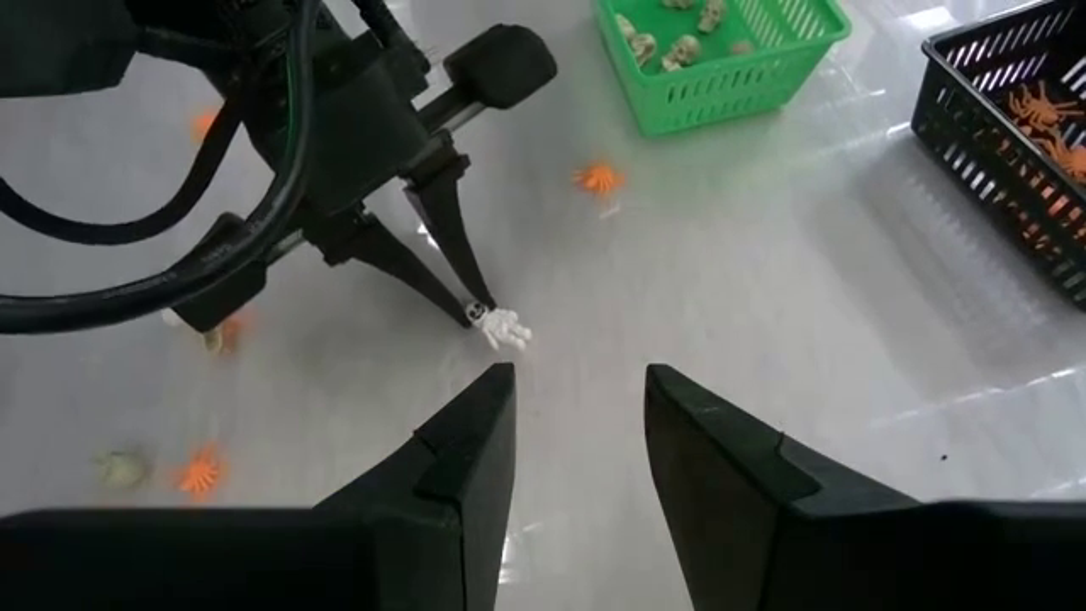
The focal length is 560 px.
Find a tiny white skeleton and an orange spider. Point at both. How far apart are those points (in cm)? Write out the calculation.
Tiny white skeleton: at (496, 321), depth ≈ 27.8 cm
Orange spider: at (201, 474), depth ≈ 26.4 cm
Difference in the image plane ≈ 15.9 cm
Depth difference = 27.8 - 26.4 = 1.4 cm
Straight-line distance = √(difference in the image plane² + depth difference²) = √(15.9² + 1.4²) = 16.0 cm
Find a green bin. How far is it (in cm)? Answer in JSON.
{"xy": [733, 85], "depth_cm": 29.1}
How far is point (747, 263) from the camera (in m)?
0.285
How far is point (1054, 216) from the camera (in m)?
0.240
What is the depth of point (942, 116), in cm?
27.5
